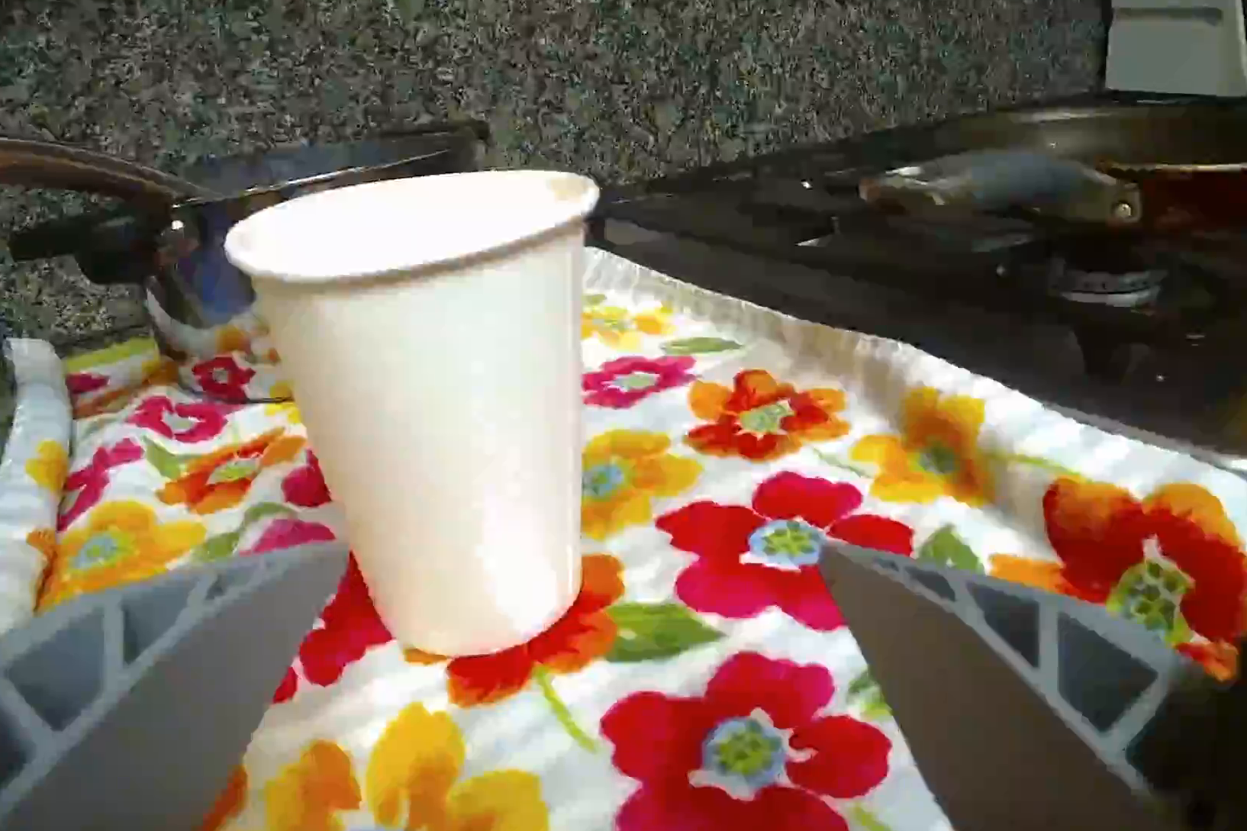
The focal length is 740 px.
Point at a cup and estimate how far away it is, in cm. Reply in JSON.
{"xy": [439, 417], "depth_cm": 14.8}
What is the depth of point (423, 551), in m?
0.166
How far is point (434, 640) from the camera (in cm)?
18.1
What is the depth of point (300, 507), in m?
0.254
